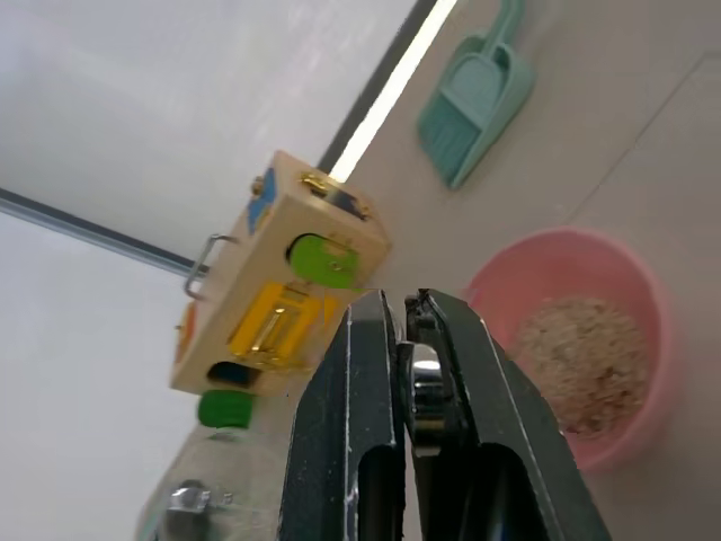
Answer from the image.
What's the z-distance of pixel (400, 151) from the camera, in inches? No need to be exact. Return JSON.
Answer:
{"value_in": 22}
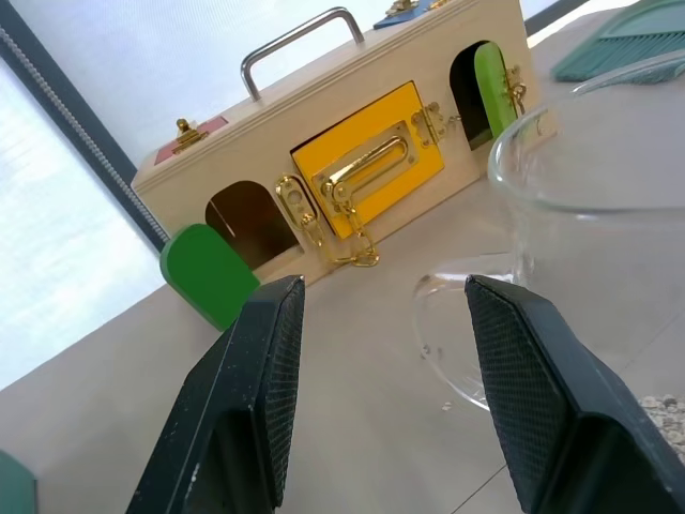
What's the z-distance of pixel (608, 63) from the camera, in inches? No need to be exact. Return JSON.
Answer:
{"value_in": 16}
